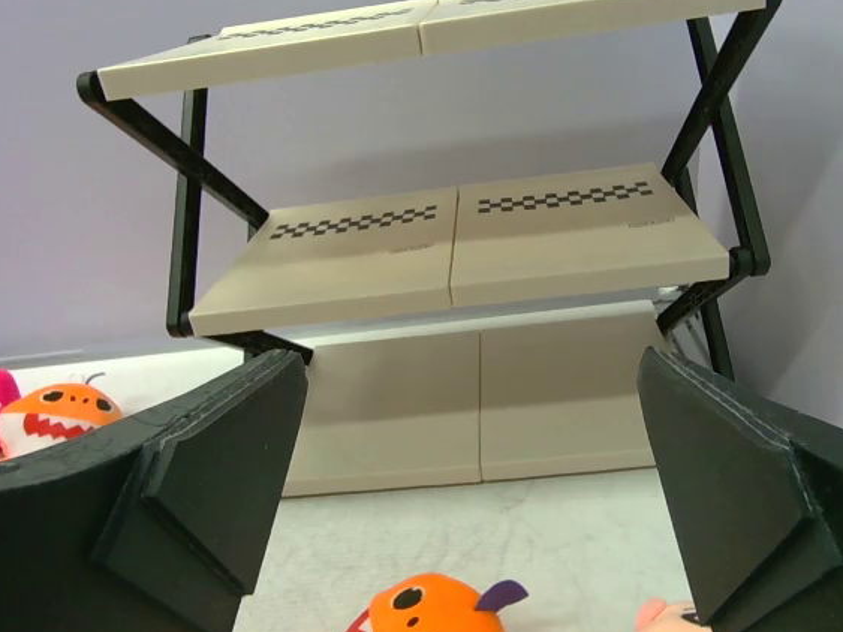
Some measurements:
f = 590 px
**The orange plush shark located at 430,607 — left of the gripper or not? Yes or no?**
yes

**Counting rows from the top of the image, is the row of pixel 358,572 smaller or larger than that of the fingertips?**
larger

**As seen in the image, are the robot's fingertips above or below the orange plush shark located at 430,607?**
above

